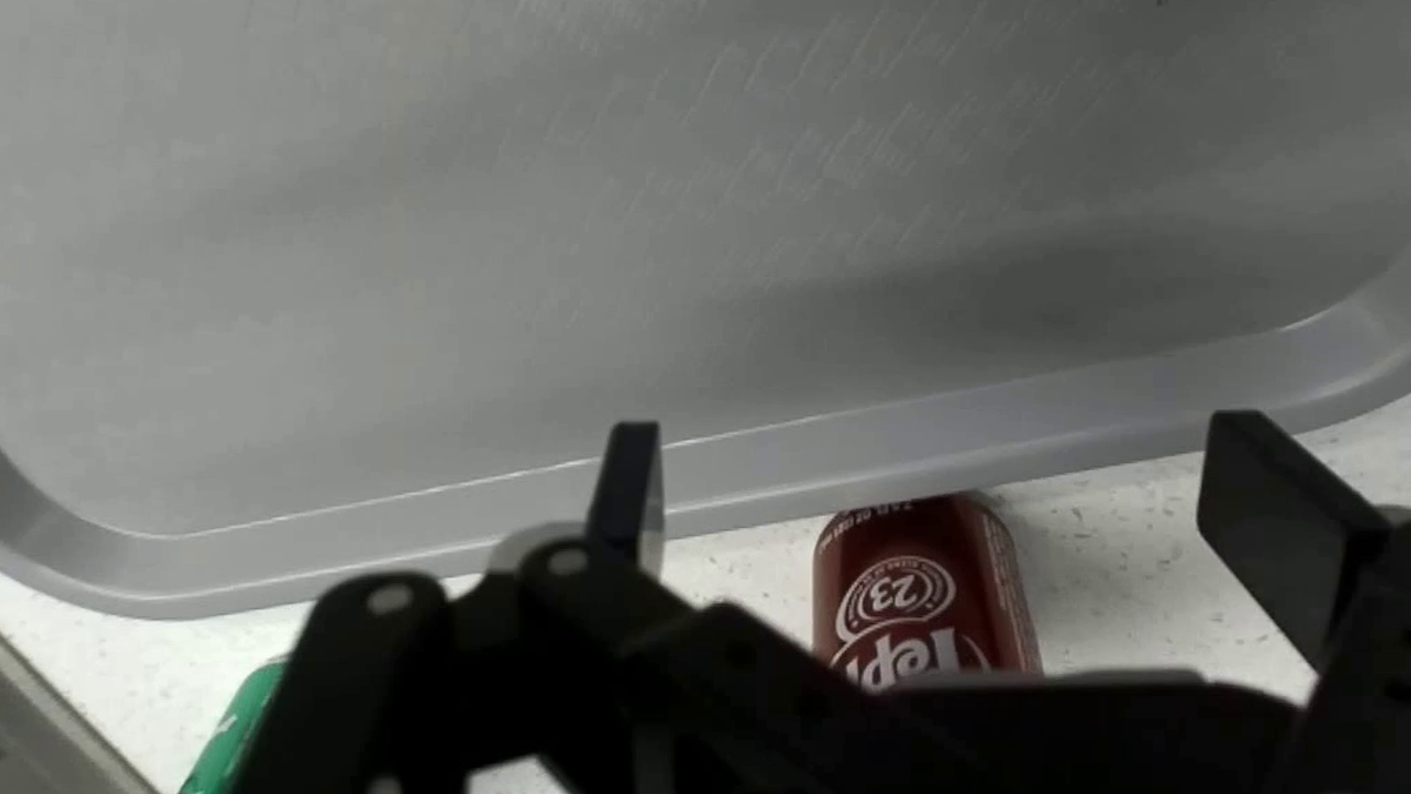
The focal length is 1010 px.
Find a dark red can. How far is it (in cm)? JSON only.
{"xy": [921, 607], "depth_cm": 23.7}
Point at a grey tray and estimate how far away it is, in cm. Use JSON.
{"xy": [908, 170], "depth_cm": 22.3}
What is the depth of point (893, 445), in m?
0.254
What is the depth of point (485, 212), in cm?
23.5
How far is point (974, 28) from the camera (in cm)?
20.5
